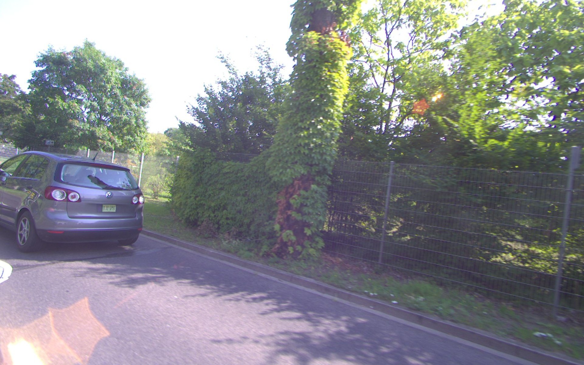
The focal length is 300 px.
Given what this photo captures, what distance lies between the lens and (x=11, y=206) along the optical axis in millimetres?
4901

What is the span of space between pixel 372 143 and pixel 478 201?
386 centimetres

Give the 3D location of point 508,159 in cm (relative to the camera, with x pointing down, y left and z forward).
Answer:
(-49, -346, 483)

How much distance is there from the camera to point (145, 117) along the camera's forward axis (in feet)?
64.1

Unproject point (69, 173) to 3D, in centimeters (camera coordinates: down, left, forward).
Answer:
(-25, 336, 449)

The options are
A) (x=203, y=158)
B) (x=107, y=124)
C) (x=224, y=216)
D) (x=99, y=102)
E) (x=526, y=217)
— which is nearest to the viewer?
(x=526, y=217)

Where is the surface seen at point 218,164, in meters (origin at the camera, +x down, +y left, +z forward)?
(-0.67, 1.99, 8.02)

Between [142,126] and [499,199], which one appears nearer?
[499,199]

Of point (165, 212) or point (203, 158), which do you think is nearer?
point (203, 158)

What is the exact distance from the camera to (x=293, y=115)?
5666mm

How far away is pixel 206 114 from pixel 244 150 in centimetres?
155

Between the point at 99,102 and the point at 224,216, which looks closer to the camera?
the point at 224,216

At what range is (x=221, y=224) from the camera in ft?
25.5

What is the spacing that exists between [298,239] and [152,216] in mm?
2675

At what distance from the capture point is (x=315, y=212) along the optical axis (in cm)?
562

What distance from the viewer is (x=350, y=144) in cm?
708

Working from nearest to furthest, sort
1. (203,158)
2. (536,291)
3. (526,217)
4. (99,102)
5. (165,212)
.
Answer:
(526,217), (536,291), (203,158), (165,212), (99,102)

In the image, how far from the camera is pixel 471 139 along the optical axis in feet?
17.1

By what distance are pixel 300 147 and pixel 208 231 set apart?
3.26 metres

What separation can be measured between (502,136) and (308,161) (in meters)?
3.58

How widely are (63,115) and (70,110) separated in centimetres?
92

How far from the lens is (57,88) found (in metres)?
17.1

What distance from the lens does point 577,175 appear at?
16.0 feet
